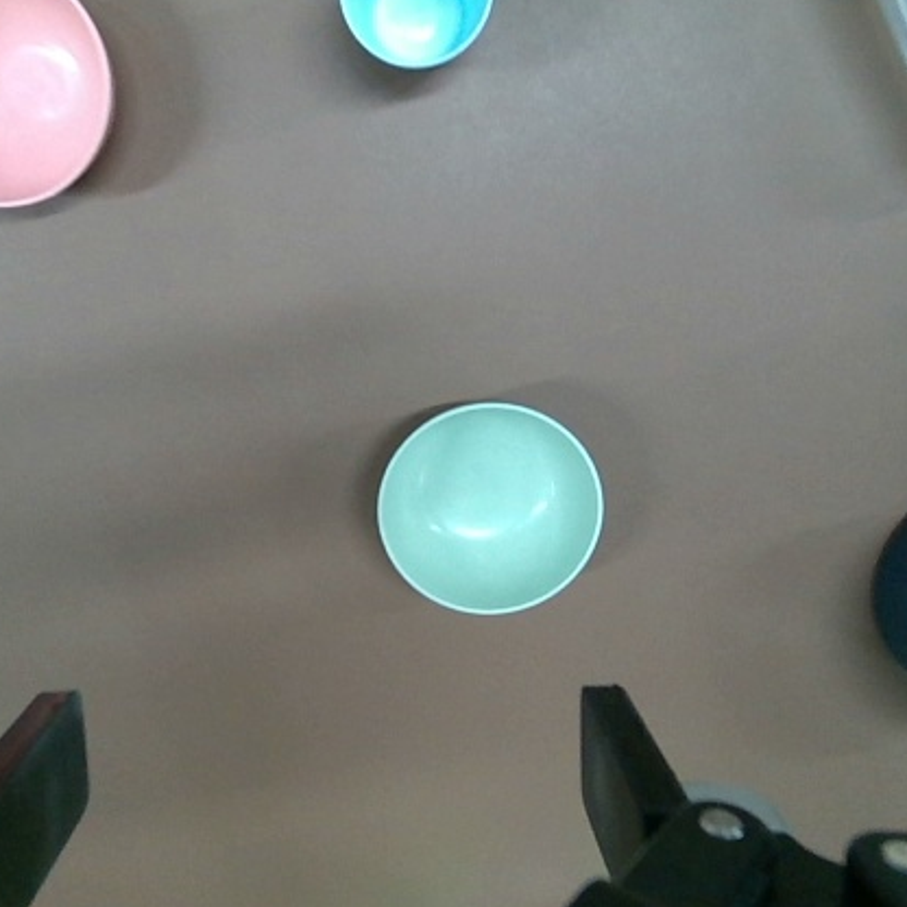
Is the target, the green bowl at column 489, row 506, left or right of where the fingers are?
right
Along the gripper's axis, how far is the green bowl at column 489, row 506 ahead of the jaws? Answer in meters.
0.388
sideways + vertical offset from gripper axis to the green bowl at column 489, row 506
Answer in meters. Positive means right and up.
[0.079, -0.061]
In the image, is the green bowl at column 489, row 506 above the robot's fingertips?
yes
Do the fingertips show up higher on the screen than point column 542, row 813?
yes
